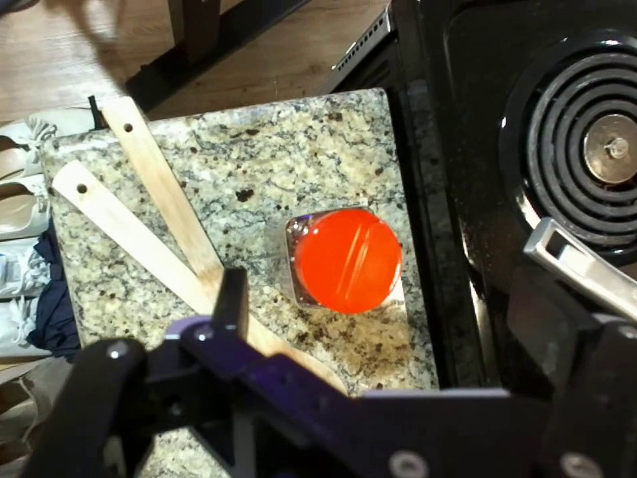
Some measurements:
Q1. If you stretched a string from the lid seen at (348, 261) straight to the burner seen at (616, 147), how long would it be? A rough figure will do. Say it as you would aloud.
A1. Twenty-six centimetres.

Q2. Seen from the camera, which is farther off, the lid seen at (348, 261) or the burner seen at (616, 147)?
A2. The burner.

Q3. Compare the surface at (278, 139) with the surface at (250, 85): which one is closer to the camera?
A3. The surface at (278, 139).

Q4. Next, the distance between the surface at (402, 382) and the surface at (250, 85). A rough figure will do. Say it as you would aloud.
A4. Ninety-nine centimetres.

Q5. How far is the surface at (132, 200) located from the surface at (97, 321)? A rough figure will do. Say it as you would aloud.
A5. Ten centimetres.

